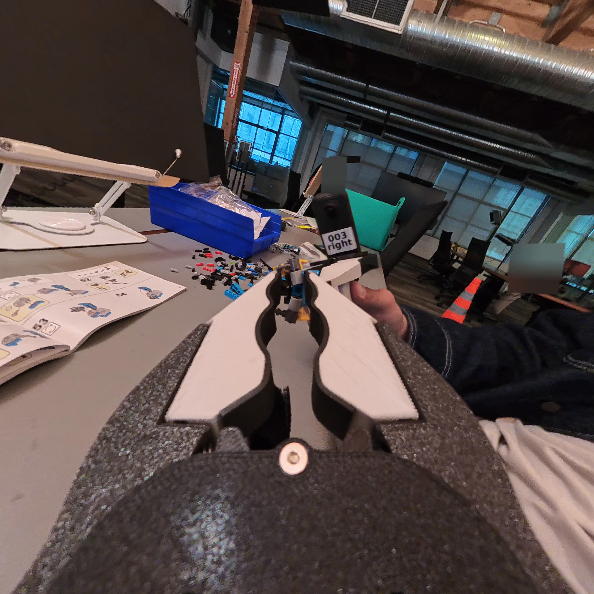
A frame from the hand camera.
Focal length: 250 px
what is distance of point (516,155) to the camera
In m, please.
4.37 m

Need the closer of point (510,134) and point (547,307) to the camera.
point (547,307)

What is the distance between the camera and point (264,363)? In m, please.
0.08 m

